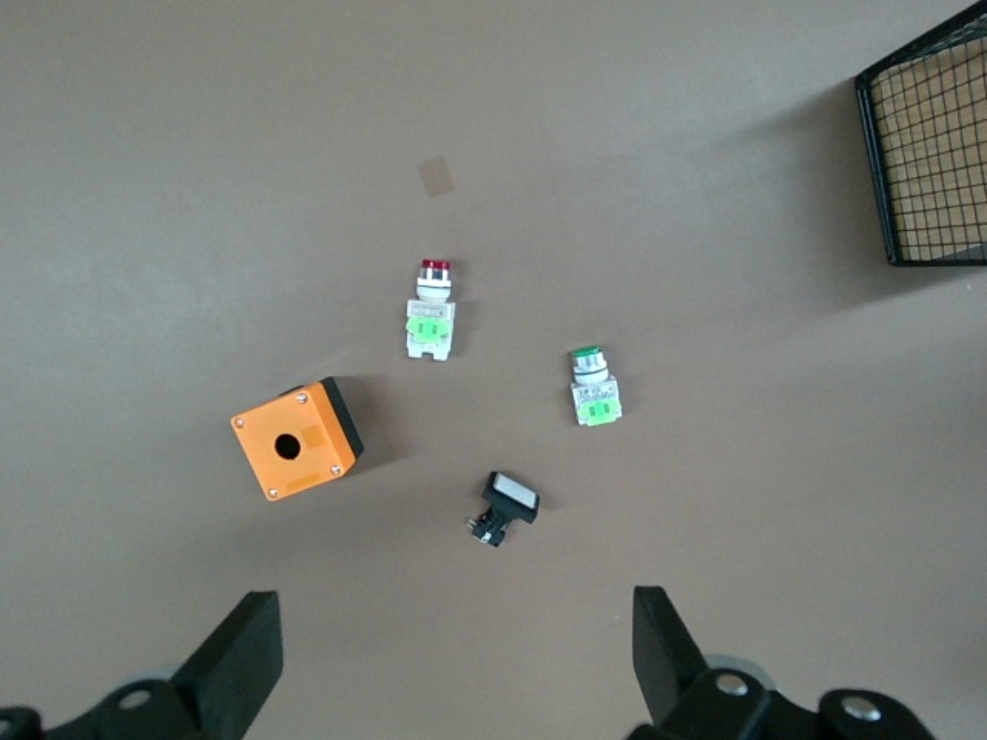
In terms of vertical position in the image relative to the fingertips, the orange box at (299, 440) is further up.
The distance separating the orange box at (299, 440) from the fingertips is 344 millimeters.
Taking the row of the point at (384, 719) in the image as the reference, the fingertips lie above it.
